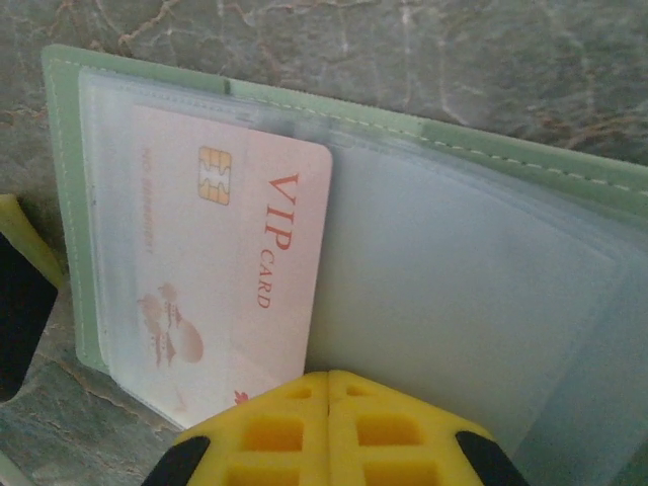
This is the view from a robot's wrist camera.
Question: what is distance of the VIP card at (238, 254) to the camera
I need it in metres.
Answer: Looks like 0.098 metres.

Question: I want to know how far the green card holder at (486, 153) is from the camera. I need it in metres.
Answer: About 0.069 metres from the camera.

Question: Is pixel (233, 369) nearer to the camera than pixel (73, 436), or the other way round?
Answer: Pixel (233, 369), it seems.

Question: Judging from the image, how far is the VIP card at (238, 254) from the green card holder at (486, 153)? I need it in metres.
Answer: Best guess: 0.061 metres.

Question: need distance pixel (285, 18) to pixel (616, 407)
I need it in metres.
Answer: It comes to 0.097 metres.

